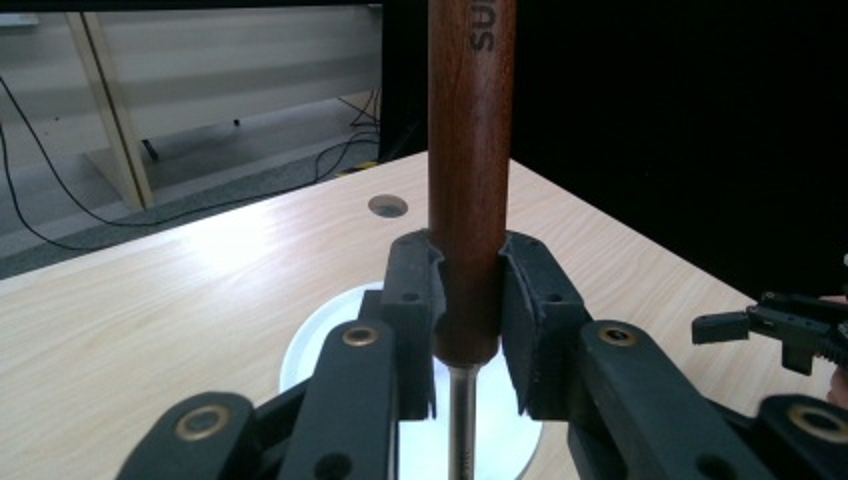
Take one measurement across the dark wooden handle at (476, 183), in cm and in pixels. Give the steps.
Actual size ~ 1.6 cm
Endpoints: (431, 183), (507, 183)
Size in the image = 507 - 431 = 76 px
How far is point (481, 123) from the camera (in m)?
0.087
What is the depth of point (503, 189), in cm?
9.2
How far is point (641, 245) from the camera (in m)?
0.560
